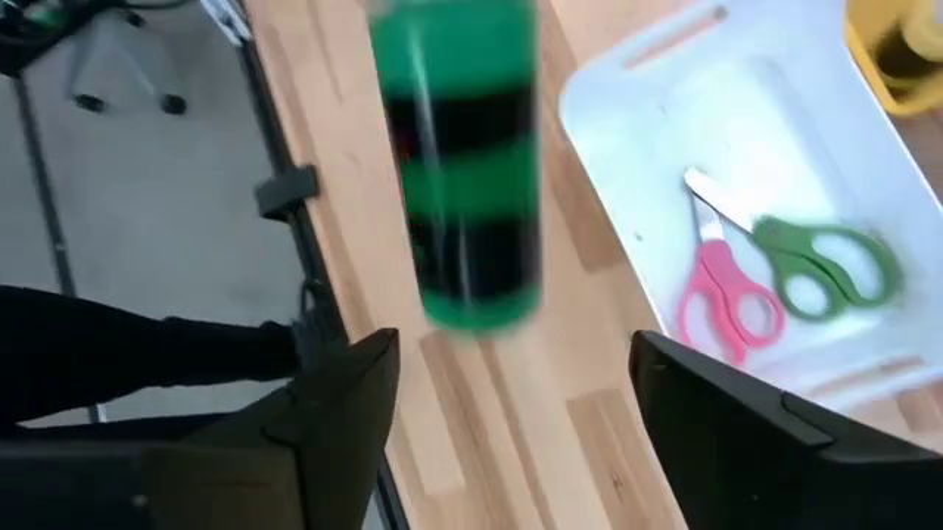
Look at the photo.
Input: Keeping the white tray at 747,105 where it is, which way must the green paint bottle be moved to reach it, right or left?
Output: Right
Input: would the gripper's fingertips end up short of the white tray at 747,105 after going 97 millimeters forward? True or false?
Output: True
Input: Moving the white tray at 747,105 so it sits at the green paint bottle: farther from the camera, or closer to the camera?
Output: Closer
